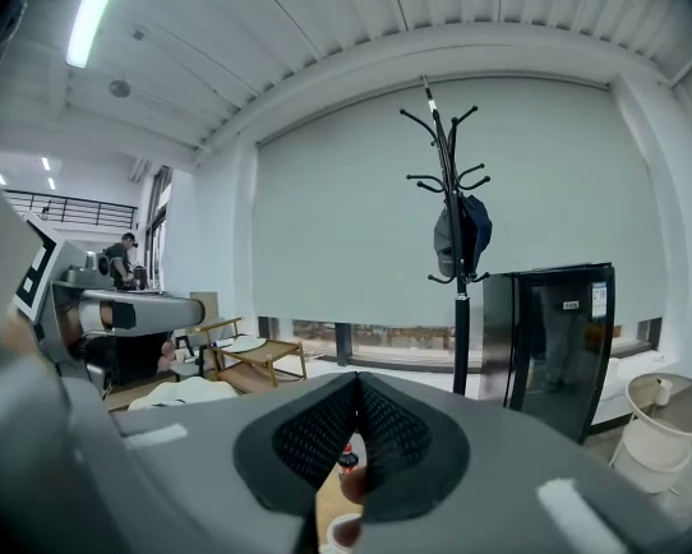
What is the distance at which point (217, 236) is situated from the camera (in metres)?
1.676

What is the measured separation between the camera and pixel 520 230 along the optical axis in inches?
31.38

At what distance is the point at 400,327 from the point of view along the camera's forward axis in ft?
3.917

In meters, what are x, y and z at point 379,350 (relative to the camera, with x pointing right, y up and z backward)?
(0.231, -0.512, -1.278)

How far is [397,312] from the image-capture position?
1140 mm

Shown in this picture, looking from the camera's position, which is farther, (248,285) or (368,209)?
(248,285)

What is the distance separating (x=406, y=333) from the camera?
118.4 cm

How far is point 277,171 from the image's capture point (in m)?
1.565

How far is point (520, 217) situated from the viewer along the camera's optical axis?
0.792 meters

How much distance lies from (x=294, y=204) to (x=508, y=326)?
1.543m

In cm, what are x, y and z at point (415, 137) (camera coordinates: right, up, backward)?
(43.9, 91.7, -105.0)

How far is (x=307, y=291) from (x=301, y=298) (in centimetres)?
7.2

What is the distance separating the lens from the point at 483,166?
1.991ft

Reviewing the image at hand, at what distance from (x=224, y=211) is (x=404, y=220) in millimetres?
1614

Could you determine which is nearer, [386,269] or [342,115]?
[386,269]

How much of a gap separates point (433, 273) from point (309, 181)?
1130 millimetres

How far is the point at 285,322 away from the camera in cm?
176.2

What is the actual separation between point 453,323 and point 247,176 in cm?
209.2

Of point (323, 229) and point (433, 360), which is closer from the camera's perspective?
point (433, 360)

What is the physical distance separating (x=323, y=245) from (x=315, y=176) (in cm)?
55.0

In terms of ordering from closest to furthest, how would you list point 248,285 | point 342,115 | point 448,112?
point 448,112
point 342,115
point 248,285

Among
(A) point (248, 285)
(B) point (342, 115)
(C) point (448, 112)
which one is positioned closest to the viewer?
(C) point (448, 112)

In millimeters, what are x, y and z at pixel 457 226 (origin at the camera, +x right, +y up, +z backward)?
(365, 168, -563)
